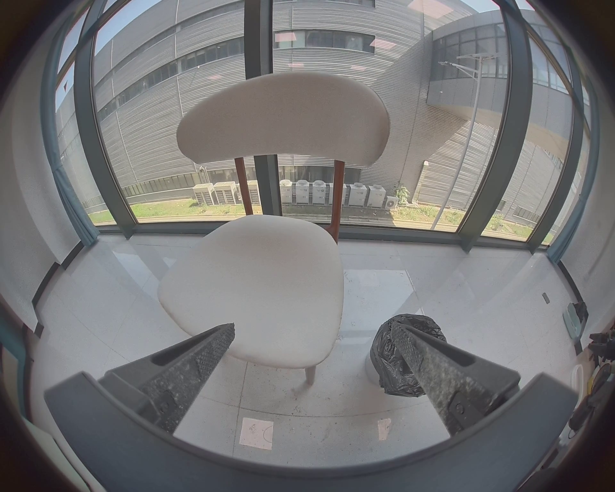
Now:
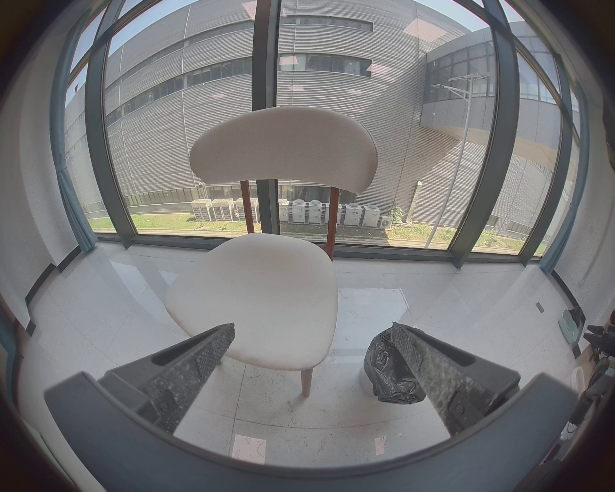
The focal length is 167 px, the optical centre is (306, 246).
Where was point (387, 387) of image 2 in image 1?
[394, 380]
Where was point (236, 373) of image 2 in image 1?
[240, 361]
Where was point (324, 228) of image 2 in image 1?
[328, 209]
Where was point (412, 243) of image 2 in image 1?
[417, 224]
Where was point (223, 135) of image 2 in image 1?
[213, 108]
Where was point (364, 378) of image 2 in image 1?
[370, 367]
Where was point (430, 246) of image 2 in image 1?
[436, 227]
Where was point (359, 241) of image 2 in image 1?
[364, 222]
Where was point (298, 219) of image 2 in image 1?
[302, 200]
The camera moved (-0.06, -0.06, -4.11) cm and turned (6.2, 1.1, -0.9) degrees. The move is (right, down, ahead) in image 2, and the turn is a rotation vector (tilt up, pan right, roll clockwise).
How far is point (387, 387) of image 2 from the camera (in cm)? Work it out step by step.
Same point in image 1: (394, 380)
Lens distortion: too large to triangulate
Estimated depth: about 31.5 cm
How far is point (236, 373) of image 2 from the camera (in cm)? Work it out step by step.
Same point in image 1: (240, 361)
Lens distortion: too large to triangulate
Estimated depth: about 52.8 cm
